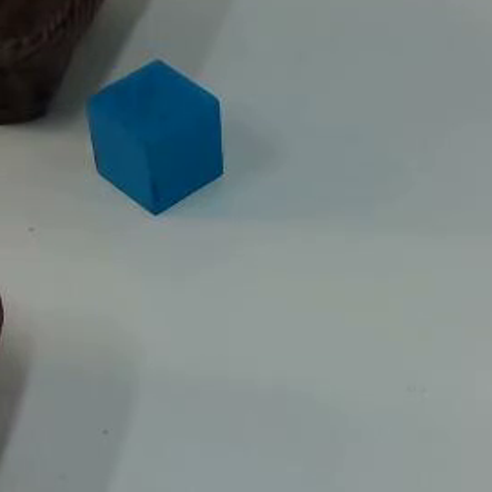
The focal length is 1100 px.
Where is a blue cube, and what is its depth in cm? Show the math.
Location: (155, 122)
Opposite edges: (123, 78), (192, 191)
Size in the image = √((192 - 123)² + (191 - 78)²) = 132 px
True size ≈ 6.6 cm
Depth = focal length · true size / size in the image = 1100 · 6.6 / 132 = 55.0 cm
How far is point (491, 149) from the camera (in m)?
0.602
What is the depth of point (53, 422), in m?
0.485
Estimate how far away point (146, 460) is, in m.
0.471
